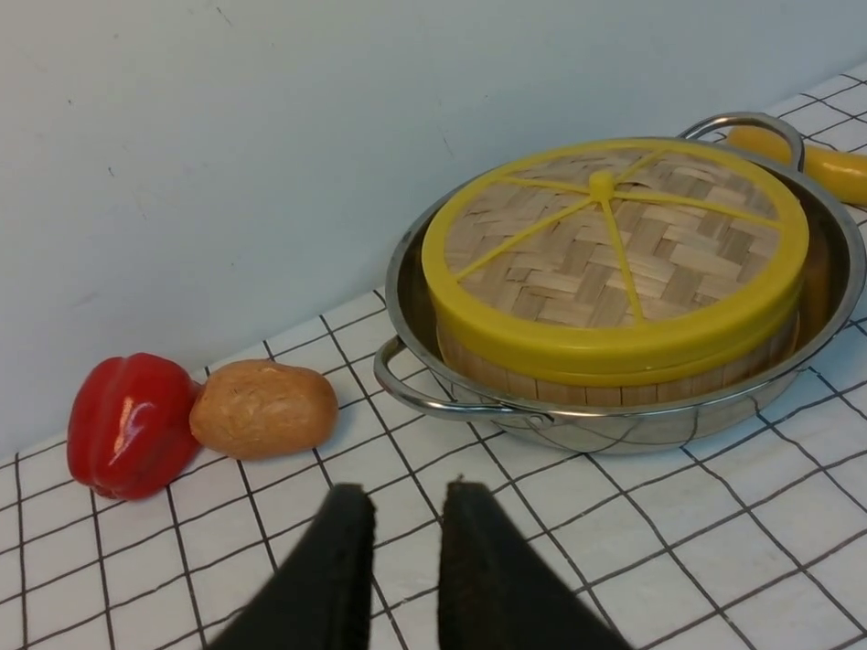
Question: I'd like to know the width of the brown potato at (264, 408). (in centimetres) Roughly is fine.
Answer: approximately 6 centimetres

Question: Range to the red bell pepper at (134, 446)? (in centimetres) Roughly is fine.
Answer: approximately 50 centimetres

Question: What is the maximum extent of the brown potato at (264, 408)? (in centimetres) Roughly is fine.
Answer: approximately 9 centimetres

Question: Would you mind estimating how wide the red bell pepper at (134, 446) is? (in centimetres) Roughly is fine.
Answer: approximately 7 centimetres

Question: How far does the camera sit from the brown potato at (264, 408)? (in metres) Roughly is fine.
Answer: approximately 0.49 metres

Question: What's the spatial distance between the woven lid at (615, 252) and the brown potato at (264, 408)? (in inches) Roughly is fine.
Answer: approximately 9 inches

